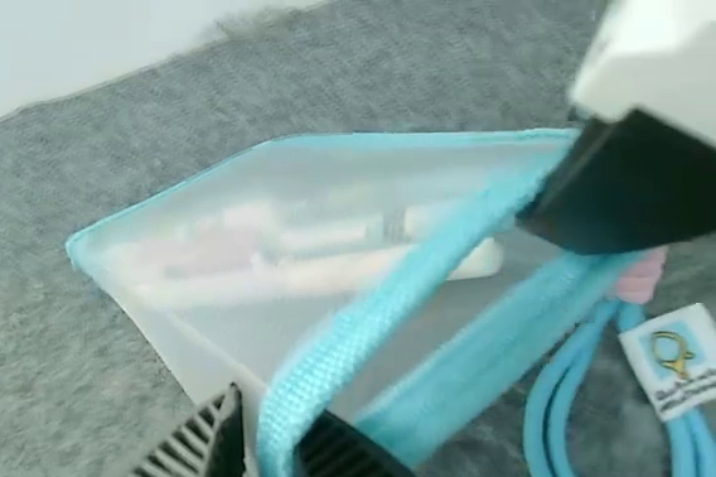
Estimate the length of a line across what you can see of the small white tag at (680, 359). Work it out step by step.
Real size ≈ 3.1 cm
Opposite edges: (659, 315), (701, 403)
Size in pixels = √((701 − 659)² + (403 − 315)²) = 98 px
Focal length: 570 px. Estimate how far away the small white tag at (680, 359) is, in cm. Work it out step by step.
Distance from the camera = focal length × real size ÷ size in pixels = 570 × 3.1 ÷ 98 = 18.0 cm
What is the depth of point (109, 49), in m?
0.357
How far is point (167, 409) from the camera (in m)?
0.212
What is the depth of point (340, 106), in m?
0.296
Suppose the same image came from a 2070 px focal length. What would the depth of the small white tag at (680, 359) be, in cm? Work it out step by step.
Distance from the camera = focal length × real size ÷ size in pixels = 2070 × 3.1 ÷ 98 = 65.5 cm
